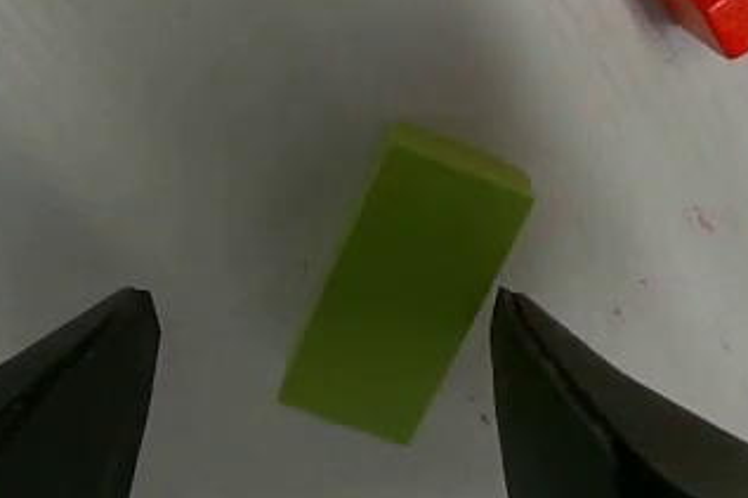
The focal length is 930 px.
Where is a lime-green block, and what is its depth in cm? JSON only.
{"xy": [442, 215], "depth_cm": 14.0}
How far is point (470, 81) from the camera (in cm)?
14.6
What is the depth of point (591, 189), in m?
0.153
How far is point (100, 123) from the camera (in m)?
0.150
